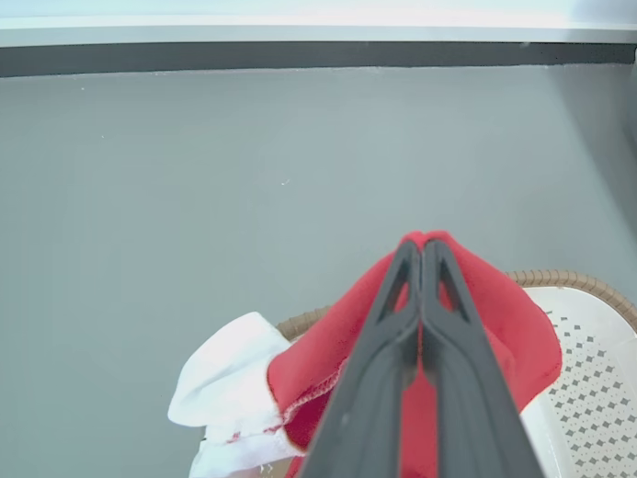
Question: How far away from the viewer does the point at x=135, y=35 sit? A rough figure will do.
Answer: approximately 534 mm

Question: Order the point at x=141, y=250 and the point at x=88, y=468 by distance to the camera: which is closest?
Answer: the point at x=88, y=468

Question: how far away is the point at x=480, y=122 from the camera in this shot
A rough figure will do.
Answer: approximately 564 mm

Question: Which one is deeper in the image, the point at x=177, y=460 or the point at x=224, y=25?
Answer: the point at x=224, y=25

Question: how far away is the point at x=240, y=150 from the camera in this shot
A rough figure will do.
Answer: approximately 531 mm

